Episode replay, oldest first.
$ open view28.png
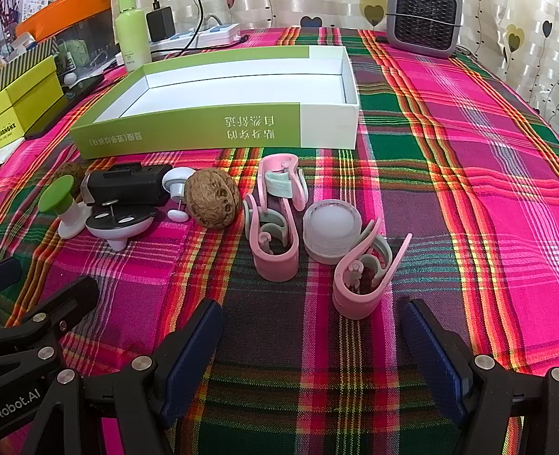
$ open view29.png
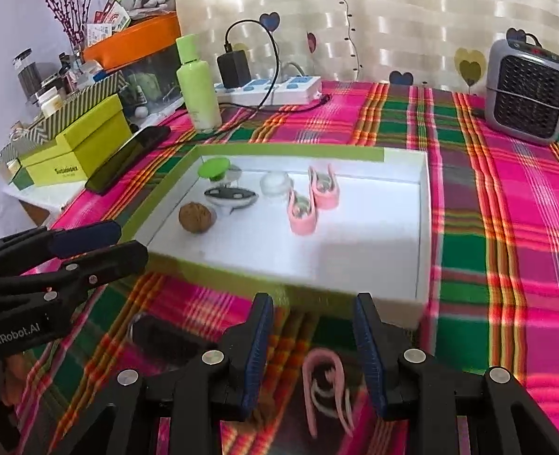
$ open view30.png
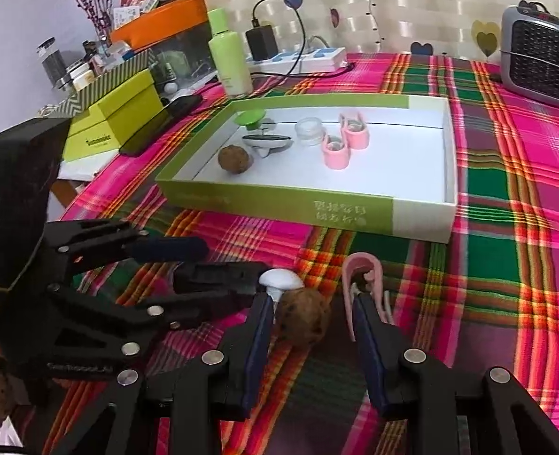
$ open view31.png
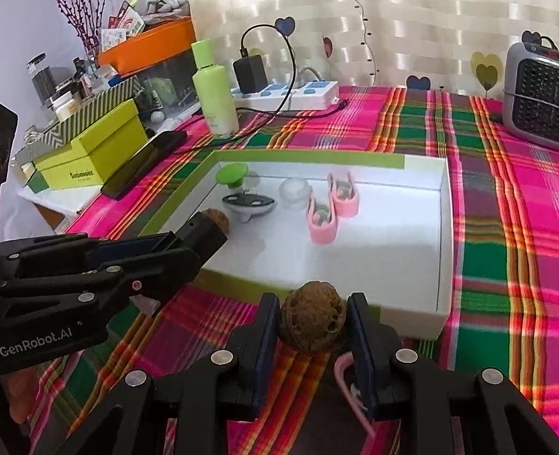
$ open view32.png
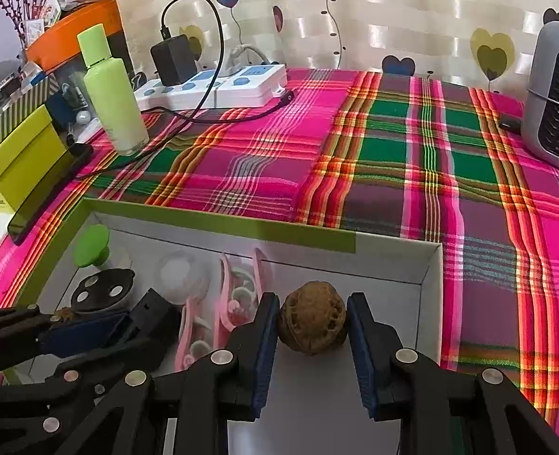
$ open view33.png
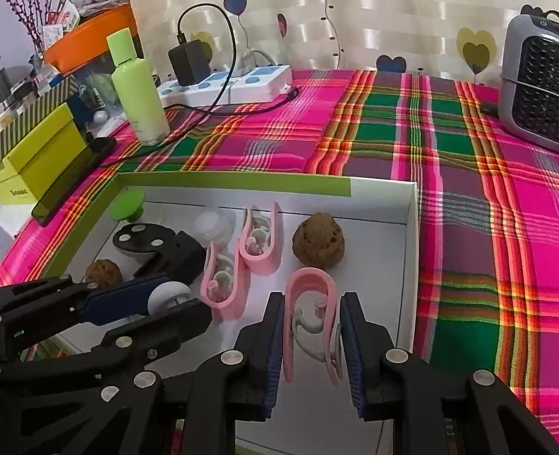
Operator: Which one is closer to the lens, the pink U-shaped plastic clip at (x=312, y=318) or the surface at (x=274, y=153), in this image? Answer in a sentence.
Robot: The nearer one is the pink U-shaped plastic clip at (x=312, y=318).
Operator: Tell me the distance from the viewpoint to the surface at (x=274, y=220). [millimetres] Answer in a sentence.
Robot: The camera is 173 mm from the surface at (x=274, y=220).
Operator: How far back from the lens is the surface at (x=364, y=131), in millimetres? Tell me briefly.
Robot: Estimated at 253 mm.
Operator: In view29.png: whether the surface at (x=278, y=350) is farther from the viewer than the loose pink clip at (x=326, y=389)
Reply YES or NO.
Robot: YES
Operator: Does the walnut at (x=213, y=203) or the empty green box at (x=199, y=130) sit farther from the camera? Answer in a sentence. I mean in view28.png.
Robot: The empty green box sits farther back.
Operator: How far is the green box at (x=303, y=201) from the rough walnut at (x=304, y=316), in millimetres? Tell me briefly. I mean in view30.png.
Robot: Best guess: 78 mm.
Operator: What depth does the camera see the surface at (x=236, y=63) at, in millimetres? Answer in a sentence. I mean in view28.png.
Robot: It's roughly 283 mm from the lens.
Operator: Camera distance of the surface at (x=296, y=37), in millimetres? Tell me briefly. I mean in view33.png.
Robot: 391 mm.
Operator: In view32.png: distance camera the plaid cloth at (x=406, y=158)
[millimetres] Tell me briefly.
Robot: Approximately 200 mm.
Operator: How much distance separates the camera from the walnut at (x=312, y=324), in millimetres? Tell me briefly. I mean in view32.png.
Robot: About 100 mm.
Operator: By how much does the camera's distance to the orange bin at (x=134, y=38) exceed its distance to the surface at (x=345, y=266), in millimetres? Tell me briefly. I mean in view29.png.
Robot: 240 mm more distance.
